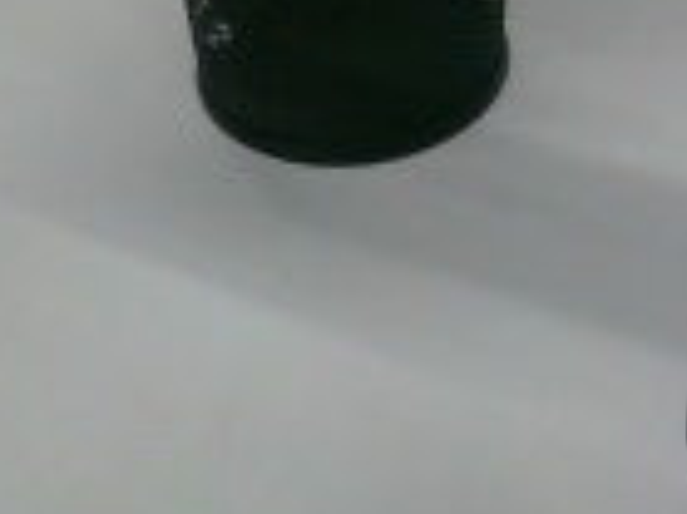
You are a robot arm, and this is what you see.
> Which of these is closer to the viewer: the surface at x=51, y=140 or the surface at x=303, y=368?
the surface at x=303, y=368
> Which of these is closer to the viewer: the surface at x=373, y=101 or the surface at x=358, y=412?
the surface at x=358, y=412
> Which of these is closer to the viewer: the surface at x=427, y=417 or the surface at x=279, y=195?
the surface at x=427, y=417
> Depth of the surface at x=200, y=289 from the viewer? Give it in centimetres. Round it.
around 24 cm
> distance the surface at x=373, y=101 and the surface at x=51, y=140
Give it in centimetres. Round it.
around 9 cm
